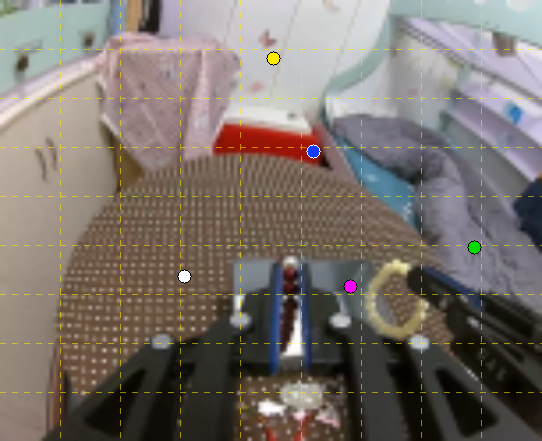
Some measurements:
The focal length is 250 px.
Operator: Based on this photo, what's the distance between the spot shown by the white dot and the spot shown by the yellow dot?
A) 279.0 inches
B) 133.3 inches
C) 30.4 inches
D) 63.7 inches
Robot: D) 63.7 inches
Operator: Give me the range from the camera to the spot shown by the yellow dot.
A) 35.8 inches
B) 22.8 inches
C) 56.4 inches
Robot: C) 56.4 inches
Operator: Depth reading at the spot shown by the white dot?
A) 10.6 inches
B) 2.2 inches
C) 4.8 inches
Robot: A) 10.6 inches
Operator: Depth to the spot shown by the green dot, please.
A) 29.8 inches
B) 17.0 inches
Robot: A) 29.8 inches
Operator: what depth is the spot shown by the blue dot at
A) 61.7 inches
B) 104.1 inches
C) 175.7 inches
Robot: A) 61.7 inches
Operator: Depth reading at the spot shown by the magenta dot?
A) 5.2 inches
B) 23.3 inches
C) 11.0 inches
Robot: C) 11.0 inches
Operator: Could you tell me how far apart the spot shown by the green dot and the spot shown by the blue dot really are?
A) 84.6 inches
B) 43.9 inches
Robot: B) 43.9 inches
